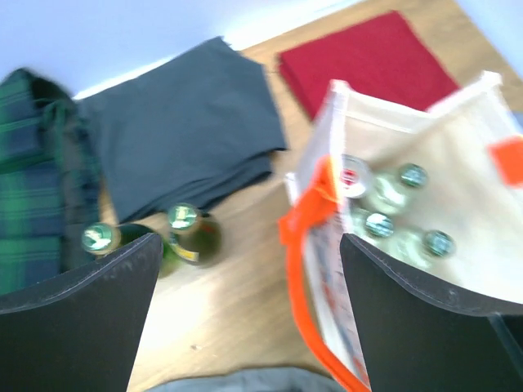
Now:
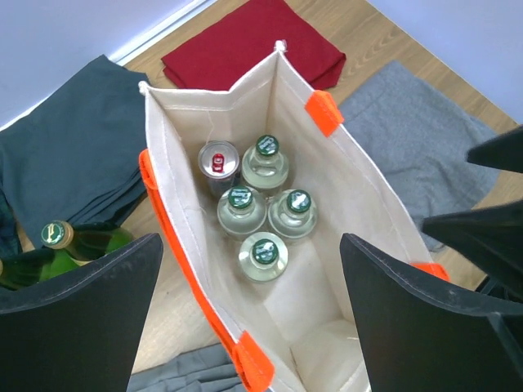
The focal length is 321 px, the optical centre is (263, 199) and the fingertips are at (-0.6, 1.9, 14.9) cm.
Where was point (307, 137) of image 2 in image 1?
[461, 177]
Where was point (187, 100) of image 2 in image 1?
[375, 113]
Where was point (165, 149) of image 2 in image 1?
[340, 159]
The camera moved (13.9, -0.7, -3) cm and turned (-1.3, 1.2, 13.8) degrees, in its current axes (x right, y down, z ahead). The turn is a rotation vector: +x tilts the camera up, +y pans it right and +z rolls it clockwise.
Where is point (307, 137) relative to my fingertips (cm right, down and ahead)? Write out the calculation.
Same point in image 1: (461, 177)
Lens distortion: small
Without the rotation = (461, 177) rotated by (1.3, -1.2, -13.8) degrees = (441, 125)
Shift in x = 441 - 307 = 134 px
Pixels from centre = 441 - 263 = 178 px
Depth = (focal length × move right - pixels from centre × move ahead) / shift = (321 × 13.9 - 178 × (-3)) / 134 = (4461.9 - (-534)) / 134 = 4995.9 / 134 = 37.3 cm
Right of the camera = (x - centre x) × depth / focal length = (307 - 263) × 37.3 / 321 = 5.1 cm
Down from the camera = (y - centre y) × depth / focal length = (137 - 199) × 37.3 / 321 = -7.2 cm
Offset = (right, down, depth) - fingertips = (5.1, -7.2, 37.3) - (-0.6, 1.9, 14.9) = (5.7, -9.1, 22.4) cm
Between the fingers? no
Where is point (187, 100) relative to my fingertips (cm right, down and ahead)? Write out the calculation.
Same point in image 1: (375, 113)
Lens distortion: small
Without the rotation = (375, 113) rotated by (1.3, -1.2, -13.8) degrees = (344, 82)
Shift in x = 344 - 187 = 157 px
Pixels from centre = 344 - 263 = 81 px
Depth = (focal length × move right - pixels from centre × move ahead) / shift = (321 × 13.9 - 81 × (-3)) / 157 = (4461.9 - (-243)) / 157 = 4704.9 / 157 = 30.0 cm
Right of the camera = (x - centre x) × depth / focal length = (187 - 263) × 30.0 / 321 = -7.1 cm
Down from the camera = (y - centre y) × depth / focal length = (100 - 199) × 30.0 / 321 = -9.3 cm
Offset = (right, down, depth) - fingertips = (-7.1, -9.3, 30.0) - (-0.6, 1.9, 14.9) = (-6.5, -11.2, 15.1) cm
Between the fingers? no
